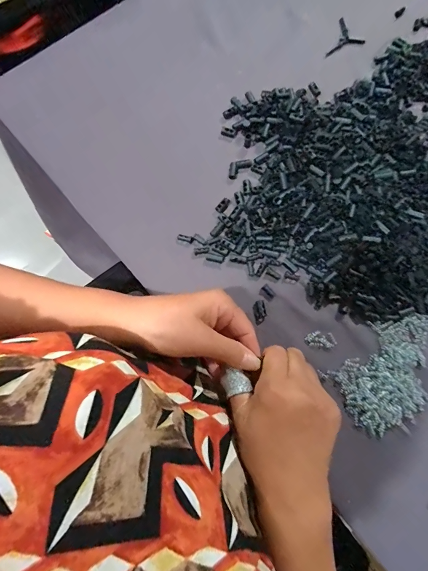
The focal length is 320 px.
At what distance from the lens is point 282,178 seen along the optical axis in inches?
13.91

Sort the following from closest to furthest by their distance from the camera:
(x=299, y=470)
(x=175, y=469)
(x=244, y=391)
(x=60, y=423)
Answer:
(x=60, y=423) → (x=175, y=469) → (x=299, y=470) → (x=244, y=391)

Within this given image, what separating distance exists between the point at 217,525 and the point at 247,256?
0.247 m

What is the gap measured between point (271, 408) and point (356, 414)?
0.130 m

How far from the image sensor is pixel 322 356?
1.121ft

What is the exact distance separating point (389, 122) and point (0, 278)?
1.535 ft

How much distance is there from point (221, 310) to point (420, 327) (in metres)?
0.230

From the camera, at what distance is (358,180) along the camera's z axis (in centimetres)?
36.0

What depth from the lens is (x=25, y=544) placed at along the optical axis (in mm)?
146

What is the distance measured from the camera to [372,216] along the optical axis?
351 mm

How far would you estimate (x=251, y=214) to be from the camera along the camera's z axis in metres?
0.366

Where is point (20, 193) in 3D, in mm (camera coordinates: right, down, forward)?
(-731, -347, 1202)

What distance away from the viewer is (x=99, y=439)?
0.187m

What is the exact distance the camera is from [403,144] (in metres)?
0.388

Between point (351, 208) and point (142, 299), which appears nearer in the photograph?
point (142, 299)

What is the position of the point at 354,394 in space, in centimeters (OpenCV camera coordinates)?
(14.6, 11.2, 33.1)

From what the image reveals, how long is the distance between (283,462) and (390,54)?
514 millimetres

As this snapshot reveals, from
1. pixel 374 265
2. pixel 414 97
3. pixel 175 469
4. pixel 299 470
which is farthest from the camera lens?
pixel 414 97

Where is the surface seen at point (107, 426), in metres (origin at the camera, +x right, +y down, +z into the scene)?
(-0.064, 0.085, 0.192)

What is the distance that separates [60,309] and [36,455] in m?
0.137

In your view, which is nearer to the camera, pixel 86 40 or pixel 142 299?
pixel 142 299

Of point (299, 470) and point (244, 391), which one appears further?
point (244, 391)

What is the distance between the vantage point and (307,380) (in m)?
0.275
